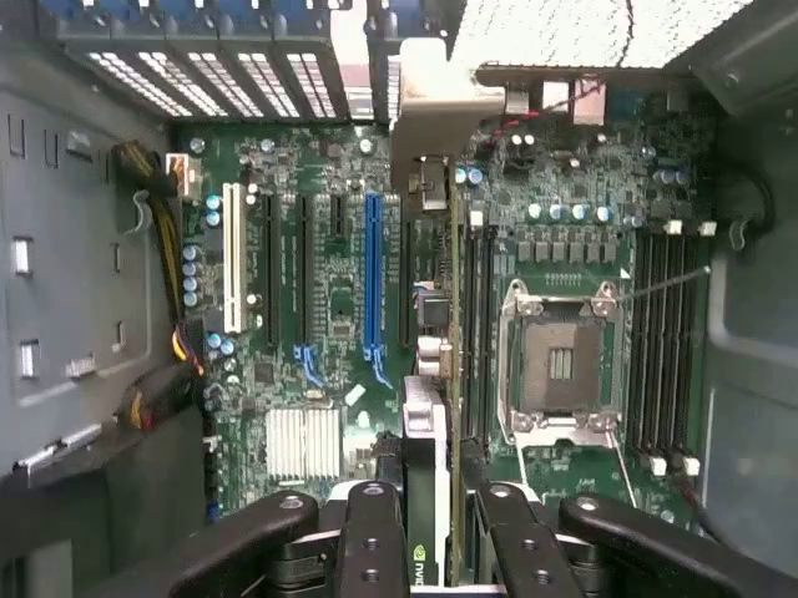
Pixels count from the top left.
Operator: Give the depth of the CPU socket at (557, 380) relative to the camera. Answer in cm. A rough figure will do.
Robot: The CPU socket at (557, 380) sits about 30 centimeters away.
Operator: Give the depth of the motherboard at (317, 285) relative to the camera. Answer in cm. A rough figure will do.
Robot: The motherboard at (317, 285) sits about 30 centimeters away.
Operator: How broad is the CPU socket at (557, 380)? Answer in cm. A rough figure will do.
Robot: Close to 8 centimeters.
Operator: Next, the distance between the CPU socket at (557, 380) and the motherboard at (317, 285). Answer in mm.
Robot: Straight line: 160 millimeters.
